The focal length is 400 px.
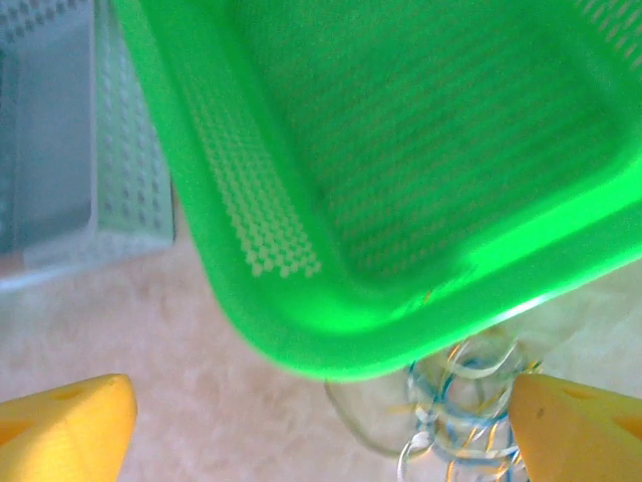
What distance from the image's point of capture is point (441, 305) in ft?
0.49

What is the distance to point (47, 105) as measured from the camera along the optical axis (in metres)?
0.40

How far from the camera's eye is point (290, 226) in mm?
248

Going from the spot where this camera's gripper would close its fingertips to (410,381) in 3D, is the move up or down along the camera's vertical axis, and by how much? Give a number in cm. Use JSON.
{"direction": "down", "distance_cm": 4.7}

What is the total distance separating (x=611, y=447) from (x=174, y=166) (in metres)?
0.20

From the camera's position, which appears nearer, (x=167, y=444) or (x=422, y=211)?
(x=422, y=211)

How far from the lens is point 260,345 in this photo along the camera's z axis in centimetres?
16.9

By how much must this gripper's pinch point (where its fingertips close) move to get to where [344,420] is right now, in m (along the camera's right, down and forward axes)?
(0.014, 0.074, 0.154)

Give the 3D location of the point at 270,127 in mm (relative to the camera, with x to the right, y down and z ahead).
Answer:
(-38, -89, 296)

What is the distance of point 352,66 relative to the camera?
0.933 feet

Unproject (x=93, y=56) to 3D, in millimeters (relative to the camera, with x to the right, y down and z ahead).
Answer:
(-157, -130, 269)

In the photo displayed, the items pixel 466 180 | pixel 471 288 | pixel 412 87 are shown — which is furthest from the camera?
pixel 412 87

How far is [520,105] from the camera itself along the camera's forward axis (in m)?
0.24

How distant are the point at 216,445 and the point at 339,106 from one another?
25.4 centimetres

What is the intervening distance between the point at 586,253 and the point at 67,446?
0.497 ft

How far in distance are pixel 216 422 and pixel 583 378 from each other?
0.759 feet

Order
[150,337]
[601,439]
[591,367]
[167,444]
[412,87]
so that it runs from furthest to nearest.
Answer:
1. [150,337]
2. [167,444]
3. [412,87]
4. [591,367]
5. [601,439]

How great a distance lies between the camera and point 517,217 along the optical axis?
0.754ft

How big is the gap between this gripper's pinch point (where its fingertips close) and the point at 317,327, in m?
0.08

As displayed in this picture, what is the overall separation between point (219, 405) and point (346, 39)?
0.922ft

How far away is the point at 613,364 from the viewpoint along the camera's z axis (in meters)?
0.20

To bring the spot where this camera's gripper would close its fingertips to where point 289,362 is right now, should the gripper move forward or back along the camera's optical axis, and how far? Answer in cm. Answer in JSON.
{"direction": "forward", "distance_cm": 7.0}

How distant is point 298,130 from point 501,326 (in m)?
0.19

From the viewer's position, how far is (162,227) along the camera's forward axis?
304 millimetres

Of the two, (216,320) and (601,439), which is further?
(216,320)

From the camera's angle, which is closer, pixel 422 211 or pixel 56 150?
pixel 422 211

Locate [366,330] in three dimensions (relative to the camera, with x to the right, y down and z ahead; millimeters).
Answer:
(18, 35, 160)
